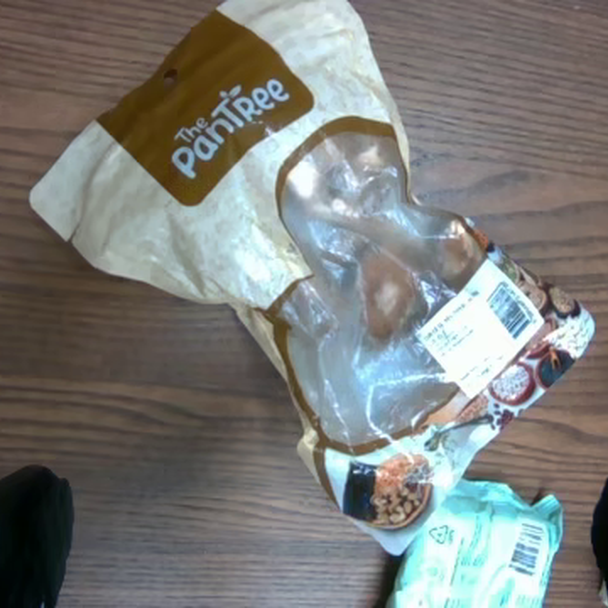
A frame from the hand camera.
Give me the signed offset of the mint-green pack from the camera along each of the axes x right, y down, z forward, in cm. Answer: (7.5, 11.5, 25.9)
